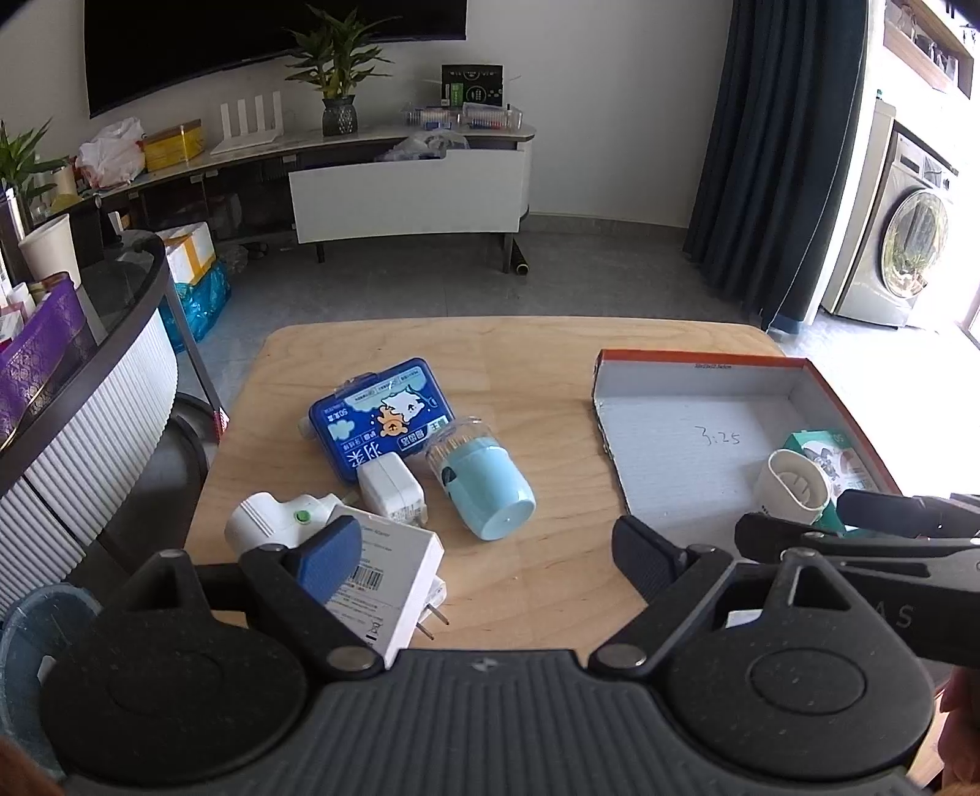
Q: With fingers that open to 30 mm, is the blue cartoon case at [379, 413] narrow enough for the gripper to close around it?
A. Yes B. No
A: B
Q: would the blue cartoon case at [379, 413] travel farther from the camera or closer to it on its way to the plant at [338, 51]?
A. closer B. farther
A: B
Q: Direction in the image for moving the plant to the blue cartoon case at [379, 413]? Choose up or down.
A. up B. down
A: B
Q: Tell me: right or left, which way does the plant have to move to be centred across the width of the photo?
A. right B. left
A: A
